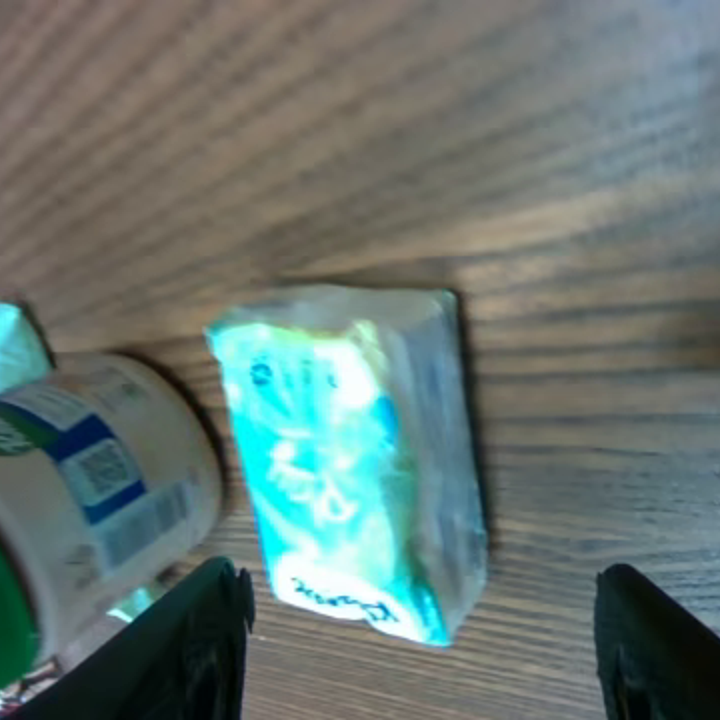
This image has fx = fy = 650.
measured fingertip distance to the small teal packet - 35 mm.
